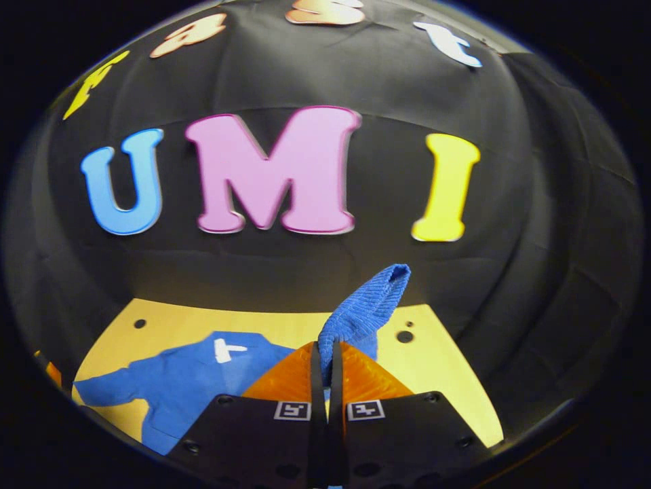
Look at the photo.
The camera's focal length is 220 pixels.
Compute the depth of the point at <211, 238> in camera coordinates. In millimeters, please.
Approximately 472mm
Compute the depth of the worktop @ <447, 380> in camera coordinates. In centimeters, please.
Approximately 36.3cm
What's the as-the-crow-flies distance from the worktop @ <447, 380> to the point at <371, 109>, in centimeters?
Approximately 71.1cm
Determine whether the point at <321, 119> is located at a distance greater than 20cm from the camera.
Yes
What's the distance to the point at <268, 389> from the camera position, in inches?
Approximately 2.9in
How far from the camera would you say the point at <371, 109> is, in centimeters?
Approximately 36.0cm
